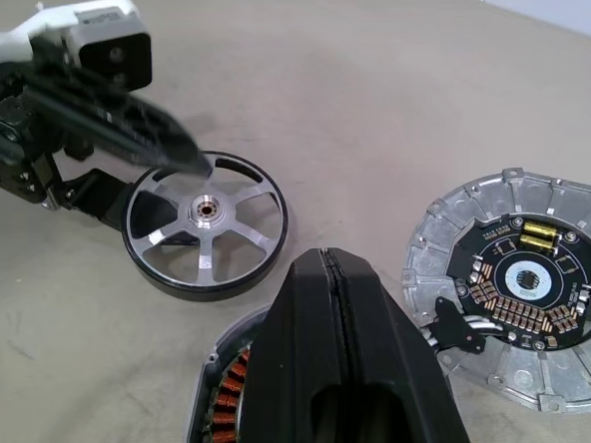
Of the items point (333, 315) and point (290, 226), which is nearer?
point (333, 315)

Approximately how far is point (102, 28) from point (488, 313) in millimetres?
201

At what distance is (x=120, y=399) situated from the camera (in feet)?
0.513

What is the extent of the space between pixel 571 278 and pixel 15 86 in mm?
213

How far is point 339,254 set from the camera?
3.66 inches

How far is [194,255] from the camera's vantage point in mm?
192

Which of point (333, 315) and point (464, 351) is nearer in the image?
point (333, 315)

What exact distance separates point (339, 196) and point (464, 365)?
0.452 ft

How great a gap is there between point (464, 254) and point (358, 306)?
85 millimetres

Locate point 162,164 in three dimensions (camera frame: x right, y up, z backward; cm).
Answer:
(-5.6, 2.4, -16.4)

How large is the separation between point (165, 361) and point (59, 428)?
0.045m

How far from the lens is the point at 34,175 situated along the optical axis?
0.547 ft

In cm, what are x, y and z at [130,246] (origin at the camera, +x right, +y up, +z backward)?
(-7.5, -1.2, -17.8)

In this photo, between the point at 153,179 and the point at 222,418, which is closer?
the point at 222,418

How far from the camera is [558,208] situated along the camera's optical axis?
0.138m

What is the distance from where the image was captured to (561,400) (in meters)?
0.109

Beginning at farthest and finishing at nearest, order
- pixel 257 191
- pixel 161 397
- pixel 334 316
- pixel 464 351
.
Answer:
pixel 257 191
pixel 161 397
pixel 464 351
pixel 334 316

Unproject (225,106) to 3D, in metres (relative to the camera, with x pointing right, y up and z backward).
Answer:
(-0.054, 0.088, -0.302)

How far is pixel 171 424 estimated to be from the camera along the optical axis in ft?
0.494

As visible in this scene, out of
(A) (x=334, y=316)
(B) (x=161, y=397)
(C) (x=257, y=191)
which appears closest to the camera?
(A) (x=334, y=316)

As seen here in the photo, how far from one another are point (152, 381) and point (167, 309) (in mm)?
32

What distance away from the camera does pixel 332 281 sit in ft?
0.257

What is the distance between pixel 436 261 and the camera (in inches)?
5.49
